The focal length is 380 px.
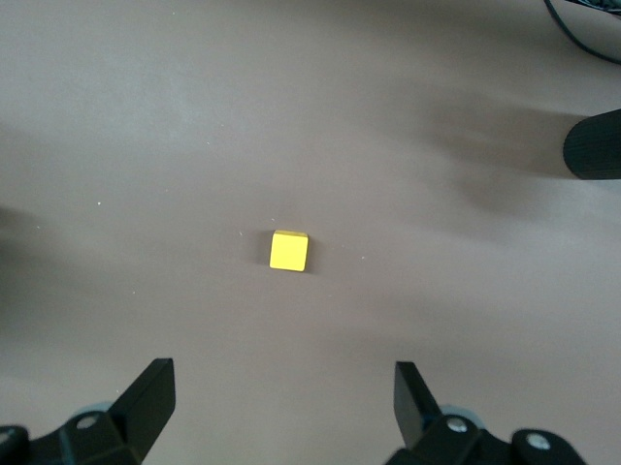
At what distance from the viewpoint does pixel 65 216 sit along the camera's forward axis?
571 mm

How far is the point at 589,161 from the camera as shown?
1.695 feet

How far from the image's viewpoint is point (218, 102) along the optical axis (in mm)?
554

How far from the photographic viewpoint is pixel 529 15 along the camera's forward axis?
545 millimetres

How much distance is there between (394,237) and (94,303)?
19.02 inches

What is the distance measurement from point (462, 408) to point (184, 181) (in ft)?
1.90

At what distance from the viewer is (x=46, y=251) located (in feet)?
1.90

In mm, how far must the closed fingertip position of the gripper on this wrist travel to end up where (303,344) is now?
455

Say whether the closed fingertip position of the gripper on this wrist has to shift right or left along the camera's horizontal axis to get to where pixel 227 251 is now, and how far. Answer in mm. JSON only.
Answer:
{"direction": "left", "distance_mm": 121}

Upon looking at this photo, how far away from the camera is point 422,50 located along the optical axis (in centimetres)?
54.9

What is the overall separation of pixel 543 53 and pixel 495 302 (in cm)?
38.5

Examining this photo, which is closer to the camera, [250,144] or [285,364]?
[250,144]

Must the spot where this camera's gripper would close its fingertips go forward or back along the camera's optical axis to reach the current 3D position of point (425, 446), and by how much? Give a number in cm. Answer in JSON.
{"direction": "back", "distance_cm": 6.7}

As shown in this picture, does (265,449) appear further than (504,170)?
Yes

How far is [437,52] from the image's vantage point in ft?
1.80

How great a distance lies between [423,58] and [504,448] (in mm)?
562

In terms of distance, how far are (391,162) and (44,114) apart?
0.52 meters

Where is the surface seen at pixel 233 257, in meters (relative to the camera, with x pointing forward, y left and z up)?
(0.583, 0.123, -0.036)

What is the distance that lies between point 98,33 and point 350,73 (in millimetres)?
371

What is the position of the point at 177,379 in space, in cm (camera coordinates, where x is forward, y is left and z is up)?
(60.7, 22.1, -23.6)

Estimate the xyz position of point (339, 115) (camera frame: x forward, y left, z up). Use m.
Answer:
(0.559, -0.039, 0.177)

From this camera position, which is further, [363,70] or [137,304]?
[137,304]

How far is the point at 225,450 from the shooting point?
624 millimetres

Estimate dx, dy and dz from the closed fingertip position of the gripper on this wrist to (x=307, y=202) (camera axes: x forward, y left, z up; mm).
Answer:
(411, -2, 107)

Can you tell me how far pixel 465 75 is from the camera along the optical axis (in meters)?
0.55
